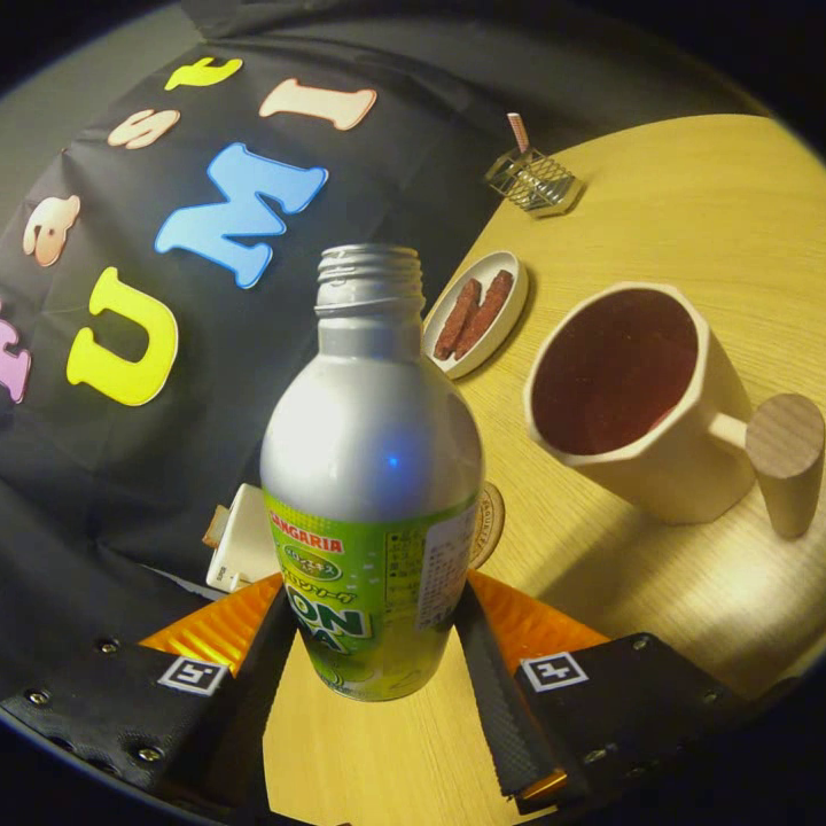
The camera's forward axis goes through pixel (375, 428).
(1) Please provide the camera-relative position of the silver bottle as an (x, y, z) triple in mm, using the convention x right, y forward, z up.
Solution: (-1, 80, -8)
